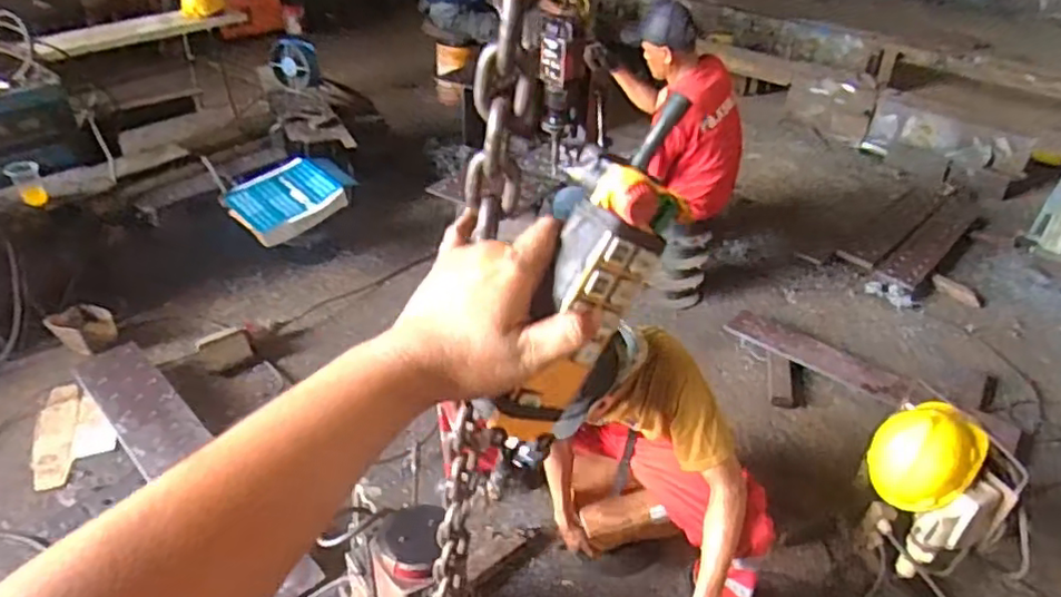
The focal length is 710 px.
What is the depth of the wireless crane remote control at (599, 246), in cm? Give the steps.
Edges: (675, 93), (523, 440)
True size across the line of sight ≈ 23.3 cm
Size in pixels = √((675 − 523)² + (440 − 93)²) = 379 px
Distance = focal length × true size / size in pixels = 710 × 23.3 / 379 = 43.6 cm
